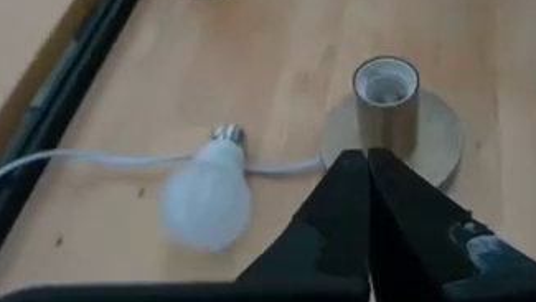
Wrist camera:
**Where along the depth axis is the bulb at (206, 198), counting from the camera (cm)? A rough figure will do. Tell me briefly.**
From the viewpoint of this photo, the bulb at (206, 198) is 33 cm away.

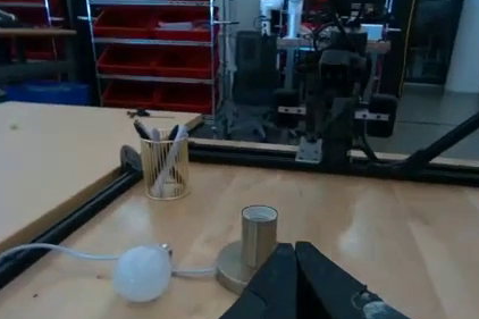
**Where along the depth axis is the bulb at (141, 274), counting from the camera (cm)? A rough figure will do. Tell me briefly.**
From the viewpoint of this photo, the bulb at (141, 274) is 37 cm away.

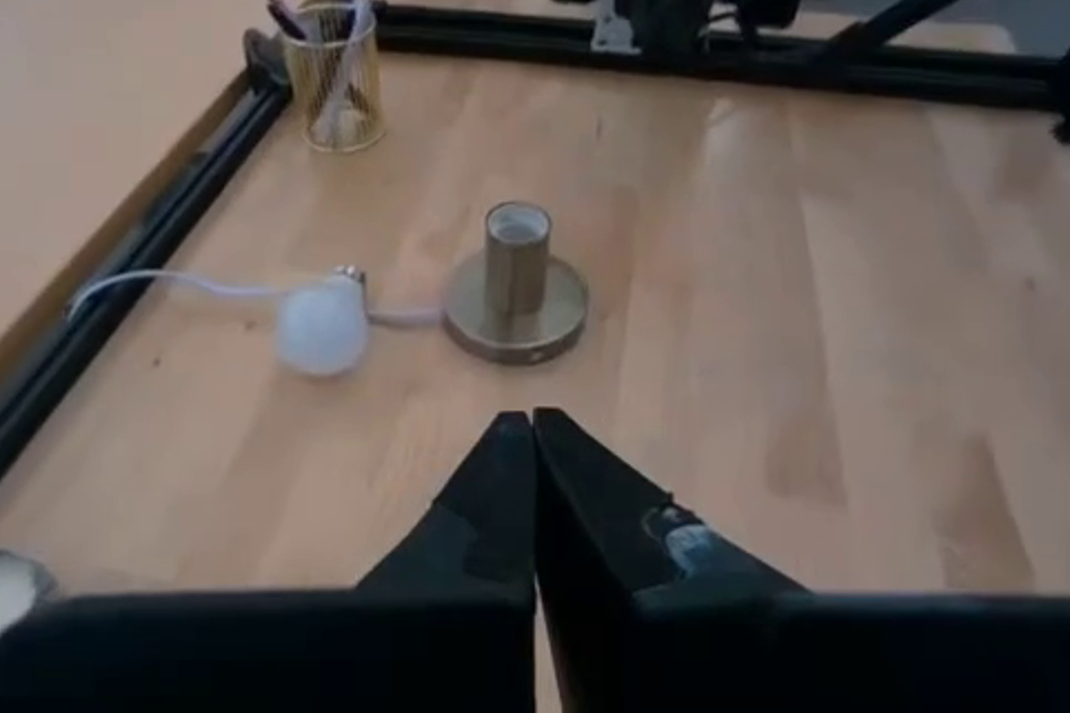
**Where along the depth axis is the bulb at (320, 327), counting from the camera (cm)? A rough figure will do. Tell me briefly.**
From the viewpoint of this photo, the bulb at (320, 327) is 44 cm away.

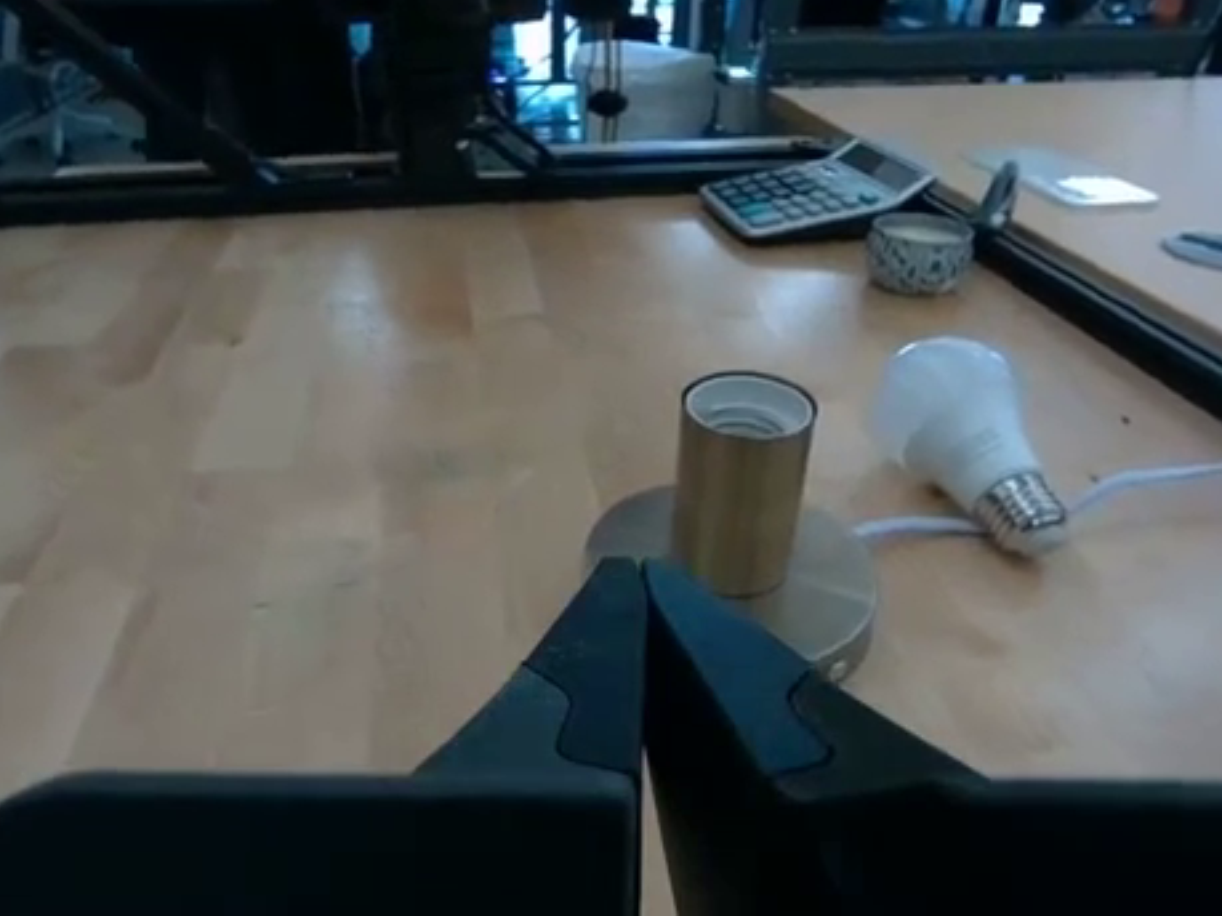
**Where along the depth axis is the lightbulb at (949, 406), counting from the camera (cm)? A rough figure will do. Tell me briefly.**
From the viewpoint of this photo, the lightbulb at (949, 406) is 33 cm away.

